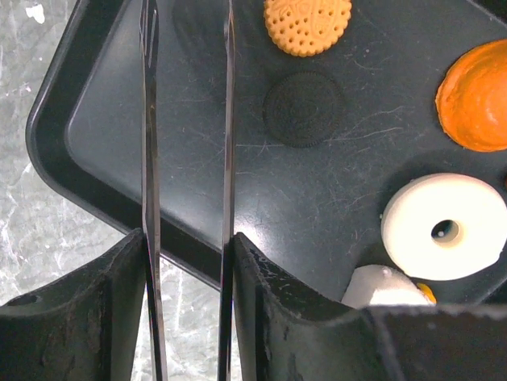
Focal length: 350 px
Input: Relative to the orange cookie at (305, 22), does the gripper go toward or away from it when sliding slightly right in the camera's view?
Output: Toward.
Input: Would at least one of these be false in the camera view: 'the orange cookie is right of the gripper', 'the gripper is left of the orange cookie'?
Output: No.
